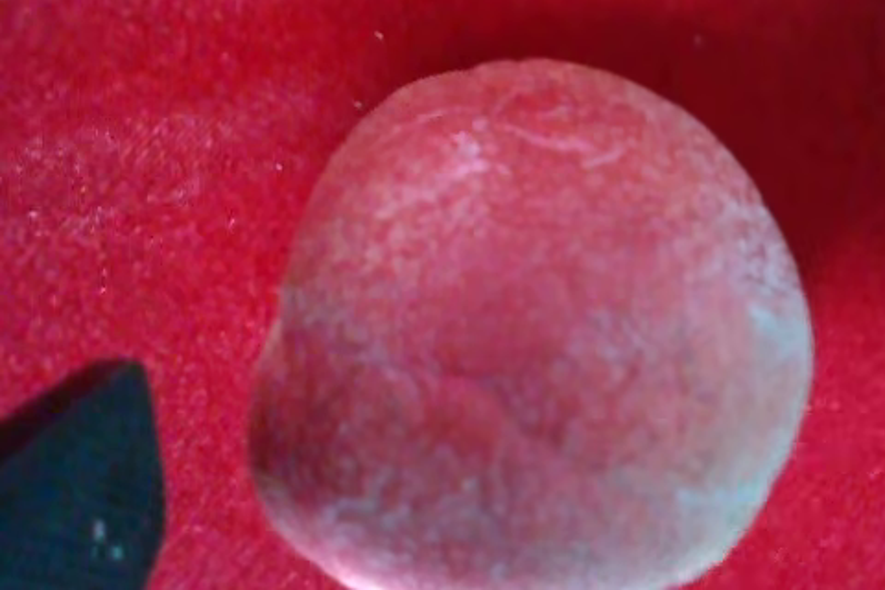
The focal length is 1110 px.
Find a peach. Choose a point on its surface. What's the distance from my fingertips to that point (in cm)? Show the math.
Where the fingertips would meet: pixel (630, 426), depth ≈ 12.4 cm
Peach: pixel (535, 369), depth ≈ 11.2 cm
Forward = object depth − fingertip depth = 11.2 − 12.4 = -1.2 cm
Right of the fingertips ≈ -1.0 cm
Down from the fingertips ≈ -0.9 cm
Total distance = √(forward² + right² + down²) = √((-1.2)² + (-1.0)² + (-0.9)²) = 1.8 cm
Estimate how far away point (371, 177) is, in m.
0.124
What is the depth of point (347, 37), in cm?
16.6
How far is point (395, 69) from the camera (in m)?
0.168
